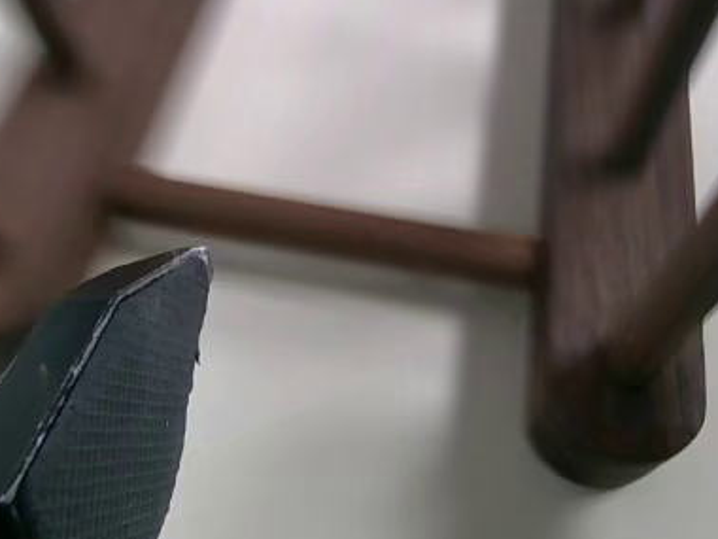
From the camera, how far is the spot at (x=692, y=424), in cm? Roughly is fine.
The spot at (x=692, y=424) sits about 11 cm away.
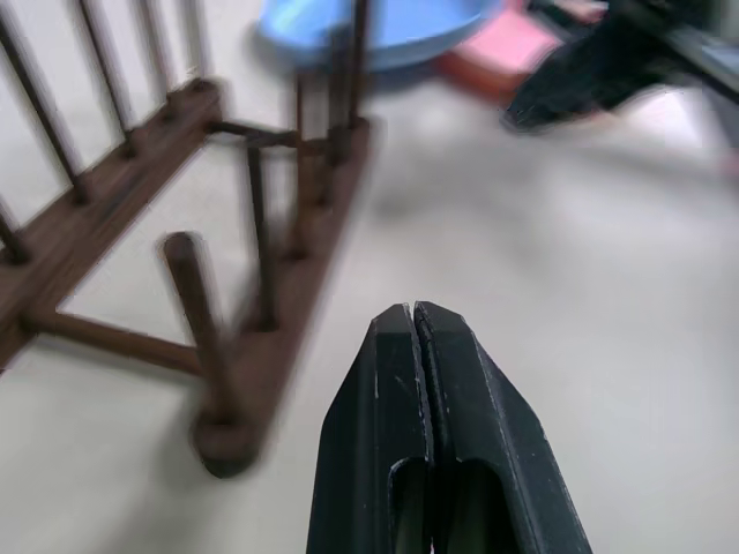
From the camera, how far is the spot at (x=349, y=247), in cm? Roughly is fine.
The spot at (x=349, y=247) sits about 24 cm away.
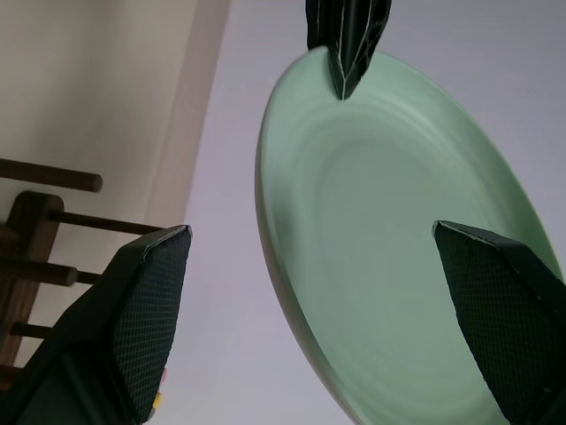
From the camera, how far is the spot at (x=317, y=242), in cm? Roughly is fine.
The spot at (x=317, y=242) sits about 14 cm away.
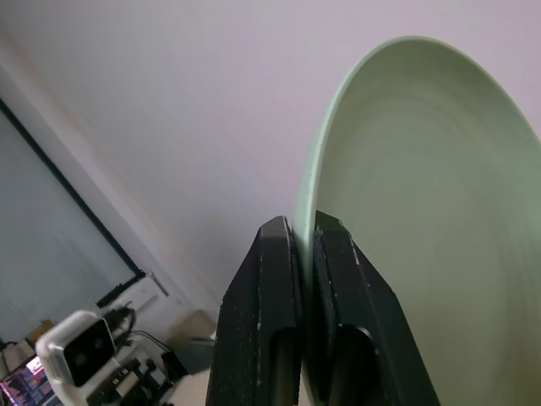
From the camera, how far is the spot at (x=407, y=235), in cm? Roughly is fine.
The spot at (x=407, y=235) sits about 14 cm away.
